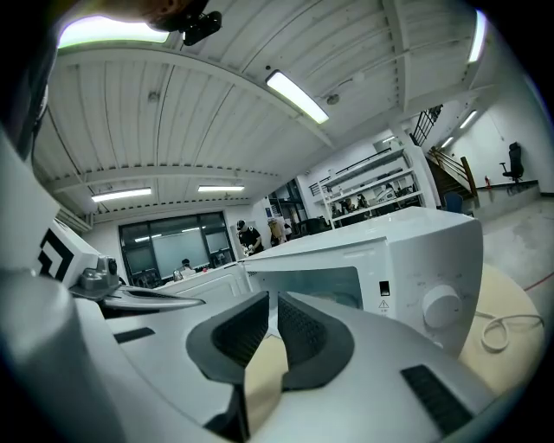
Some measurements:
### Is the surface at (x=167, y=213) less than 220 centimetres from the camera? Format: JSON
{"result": false}

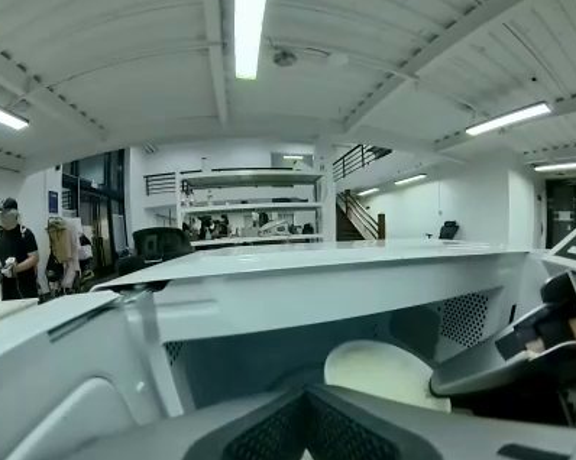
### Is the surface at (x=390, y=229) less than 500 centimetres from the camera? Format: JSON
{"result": false}

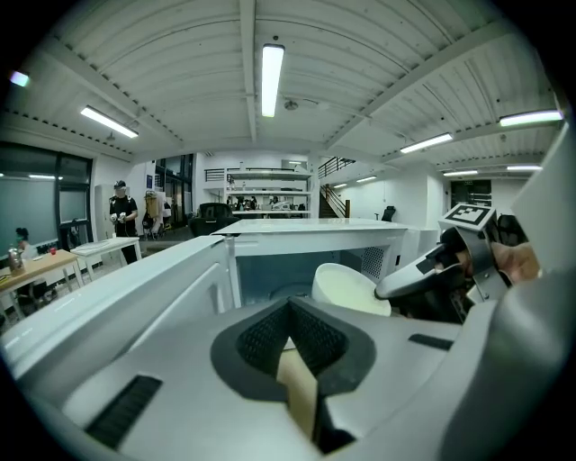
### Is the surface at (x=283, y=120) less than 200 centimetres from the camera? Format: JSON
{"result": false}

